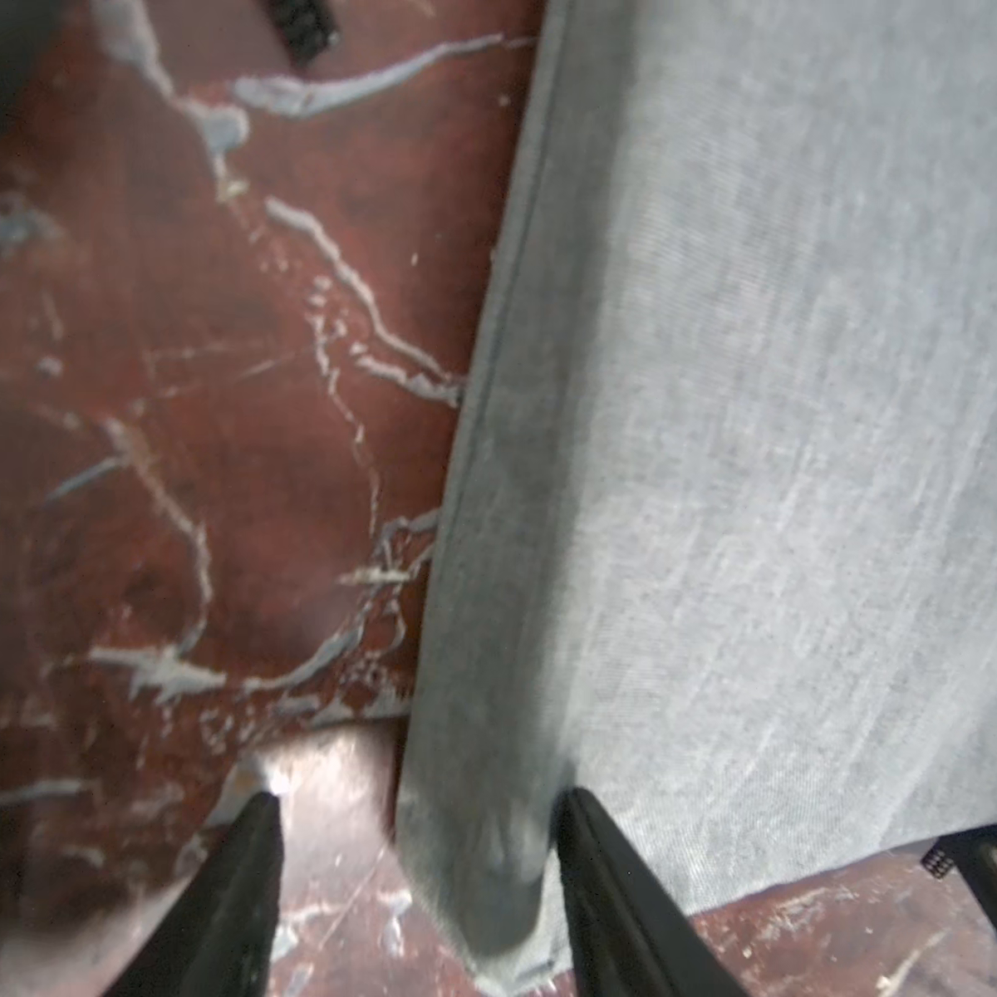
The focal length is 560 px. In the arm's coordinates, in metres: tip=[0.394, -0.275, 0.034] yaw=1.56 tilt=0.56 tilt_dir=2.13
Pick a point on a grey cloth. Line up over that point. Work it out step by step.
Grey cloth: at (833, 500)
Where the gripper would land: (392, 773)
Gap right in the image: about 0.064 m
Gap up in the image: about 0.049 m
Image right, in the arm's axes = (cos(yaw), sin(yaw)) = (cos(1.56), sin(1.56)) = (0.011, 1.000)
Image up, in the arm's axes = (-sin(yaw), cos(yaw)) = (-1.000, 0.011)
Move = gap right * image right + gap up * image up = 0.064 * (0.011, 1.000) + 0.049 * (-1.000, 0.011) = (-0.048, 0.065) m
New position = tip + move = (0.394, -0.275) + (-0.048, 0.065) = (0.346, -0.210) m
Length of the move = sqrt((-0.048)^2 + 0.065^2) = 0.081 m
Lined up already (within 0.02 m)? 0.081 >= 0.02, so no
